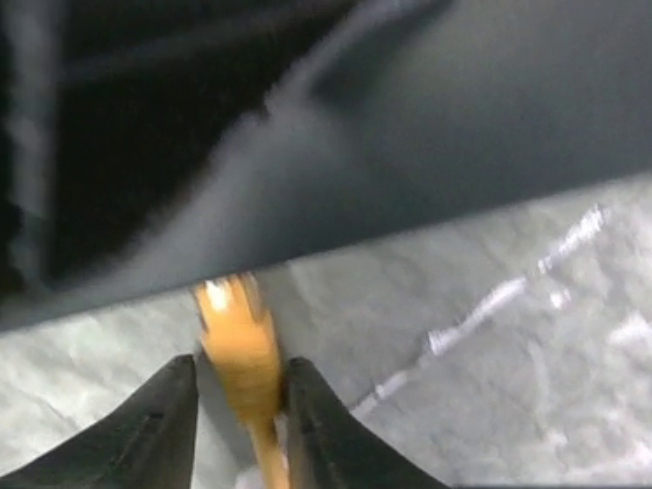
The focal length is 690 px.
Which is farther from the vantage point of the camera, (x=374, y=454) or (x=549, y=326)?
(x=549, y=326)

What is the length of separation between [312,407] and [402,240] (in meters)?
0.046

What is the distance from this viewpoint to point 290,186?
0.115m

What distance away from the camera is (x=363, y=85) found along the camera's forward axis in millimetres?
111

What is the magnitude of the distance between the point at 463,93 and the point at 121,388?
98mm

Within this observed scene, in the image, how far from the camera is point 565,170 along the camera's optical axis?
114mm

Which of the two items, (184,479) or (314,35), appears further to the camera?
(184,479)

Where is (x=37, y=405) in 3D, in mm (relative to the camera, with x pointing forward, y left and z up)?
(156, 69, -38)

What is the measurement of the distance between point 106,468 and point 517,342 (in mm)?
93

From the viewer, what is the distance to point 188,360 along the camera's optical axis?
0.454 feet

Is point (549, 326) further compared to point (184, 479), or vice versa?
point (549, 326)

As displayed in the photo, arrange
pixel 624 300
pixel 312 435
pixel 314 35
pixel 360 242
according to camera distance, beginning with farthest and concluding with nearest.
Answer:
pixel 624 300
pixel 360 242
pixel 312 435
pixel 314 35

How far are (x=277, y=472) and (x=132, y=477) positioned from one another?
0.077m

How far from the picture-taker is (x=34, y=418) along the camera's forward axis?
15.7 centimetres

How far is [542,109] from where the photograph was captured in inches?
4.40

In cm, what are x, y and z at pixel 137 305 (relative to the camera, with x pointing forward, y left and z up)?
(14.9, 4.2, -1.4)

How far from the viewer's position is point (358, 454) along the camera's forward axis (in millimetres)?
91

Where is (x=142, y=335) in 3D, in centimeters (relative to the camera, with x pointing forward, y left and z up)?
(15.1, 4.1, -2.0)

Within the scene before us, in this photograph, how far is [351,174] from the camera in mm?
114

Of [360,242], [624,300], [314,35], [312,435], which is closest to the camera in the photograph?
[314,35]

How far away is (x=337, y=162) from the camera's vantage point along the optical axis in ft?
0.373

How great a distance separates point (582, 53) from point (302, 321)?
0.242 feet
